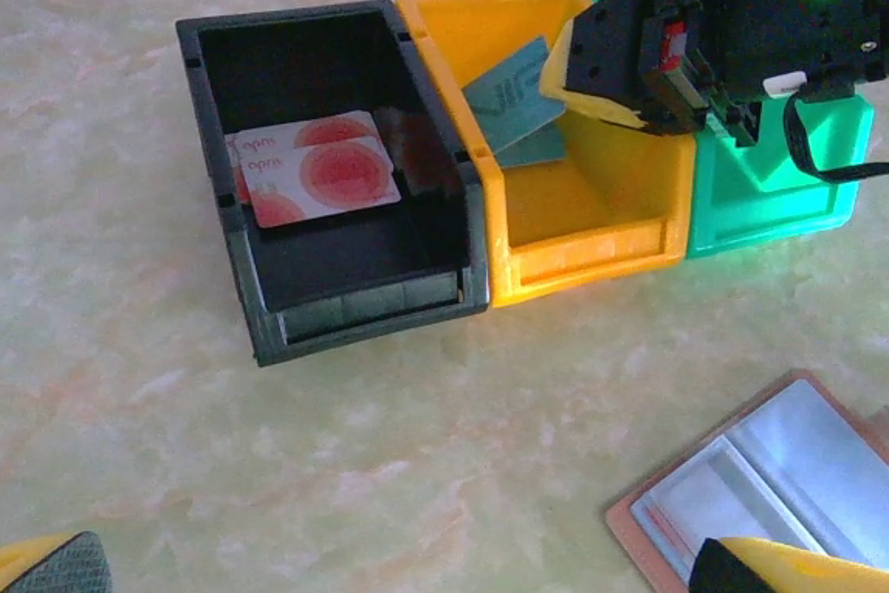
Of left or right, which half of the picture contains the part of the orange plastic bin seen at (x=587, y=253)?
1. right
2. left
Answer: 1
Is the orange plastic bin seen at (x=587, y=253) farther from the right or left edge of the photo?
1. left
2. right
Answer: 1
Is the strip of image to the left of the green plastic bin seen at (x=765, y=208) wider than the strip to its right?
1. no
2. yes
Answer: 2
